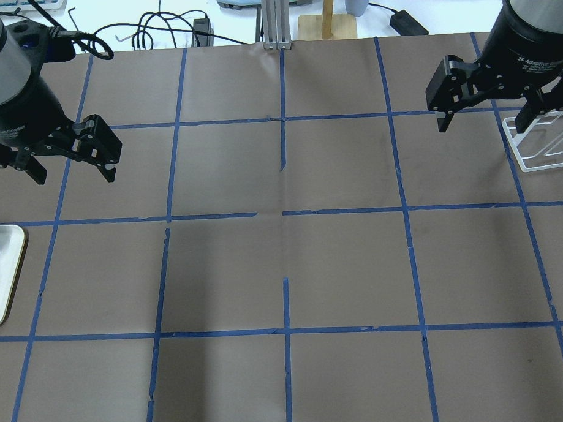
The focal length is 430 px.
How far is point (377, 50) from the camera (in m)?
1.045
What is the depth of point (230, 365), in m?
0.767
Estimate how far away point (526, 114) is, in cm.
49.7
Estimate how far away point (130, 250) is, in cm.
86.9
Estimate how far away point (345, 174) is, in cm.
91.1
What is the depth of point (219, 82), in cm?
103.8
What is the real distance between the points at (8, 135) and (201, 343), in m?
0.492
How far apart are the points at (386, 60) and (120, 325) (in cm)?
84.1
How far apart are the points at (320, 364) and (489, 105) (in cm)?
68.2
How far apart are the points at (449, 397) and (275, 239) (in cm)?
41.8
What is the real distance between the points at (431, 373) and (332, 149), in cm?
49.0
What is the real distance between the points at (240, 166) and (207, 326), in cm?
34.8
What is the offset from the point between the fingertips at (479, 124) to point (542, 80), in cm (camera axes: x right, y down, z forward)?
-0.2, -1.3, -12.5
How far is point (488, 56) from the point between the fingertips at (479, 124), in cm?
12.7
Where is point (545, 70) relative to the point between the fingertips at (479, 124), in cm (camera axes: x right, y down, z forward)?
-0.6, -1.8, -13.6
